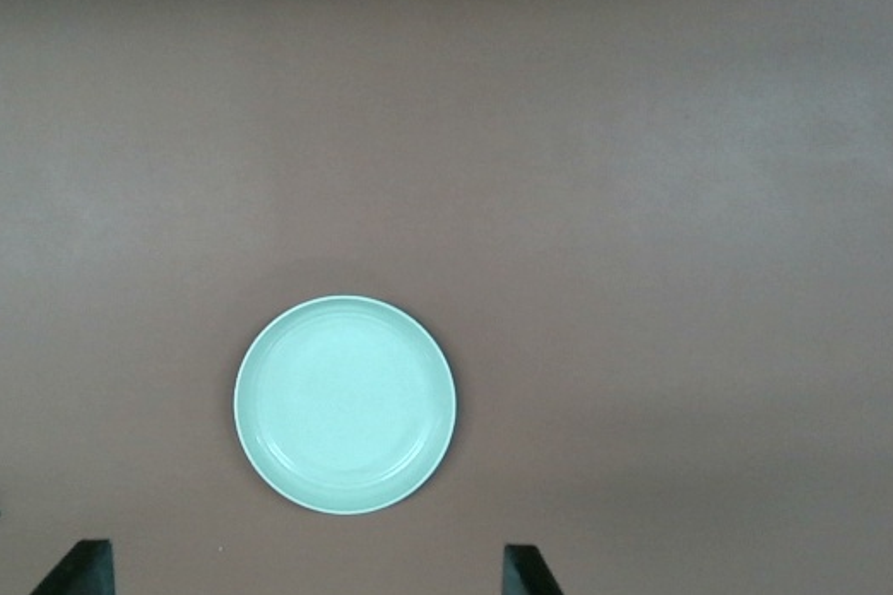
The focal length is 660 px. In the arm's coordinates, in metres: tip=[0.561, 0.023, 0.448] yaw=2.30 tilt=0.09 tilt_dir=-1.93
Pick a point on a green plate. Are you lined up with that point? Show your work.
Green plate: pixel (343, 404)
Spot straight below the gripper: (362, 364)
Gap right in the image: about -0.018 m
Gap up in the image: about -0.037 m
Image right, in the arm's axes = (cos(yaw), sin(yaw)) = (cos(2.30), sin(2.30)) = (-0.666, 0.746)
Image up, in the arm's axes = (-sin(yaw), cos(yaw)) = (-0.746, -0.666)
Move = gap right * image right + gap up * image up = -0.018 * (-0.666, 0.746) + (-0.037) * (-0.746, -0.666) = (0.040, 0.011) m
New position = tip + move = (0.561, 0.023) + (0.040, 0.011) = (0.601, 0.034) m
Length of the move = sqrt(0.040^2 + 0.011^2) = 0.041 m
Lined up (within 0.02 m)? 0.041 >= 0.02, so no
